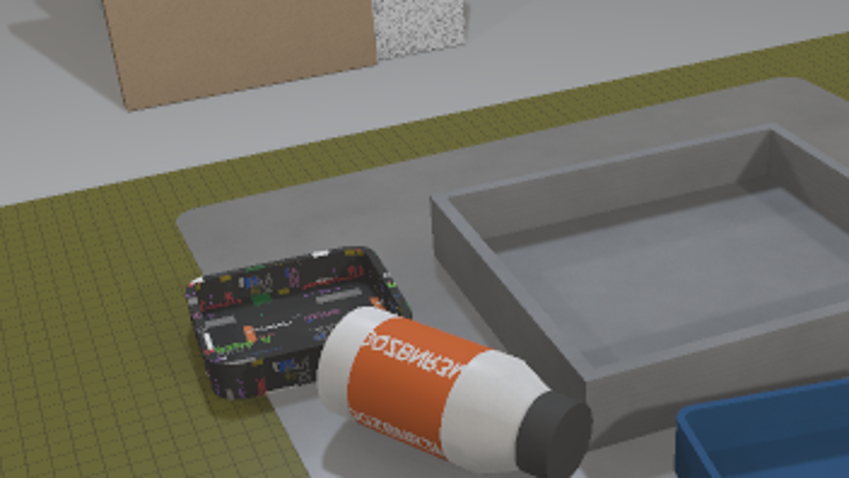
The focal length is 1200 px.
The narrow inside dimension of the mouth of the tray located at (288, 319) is 3 inches.
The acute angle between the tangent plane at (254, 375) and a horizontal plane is 89°.
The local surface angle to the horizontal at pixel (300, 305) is 0°.
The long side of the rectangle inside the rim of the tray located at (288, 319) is 3 inches.
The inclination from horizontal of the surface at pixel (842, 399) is 90°.
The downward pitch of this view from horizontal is 28°.
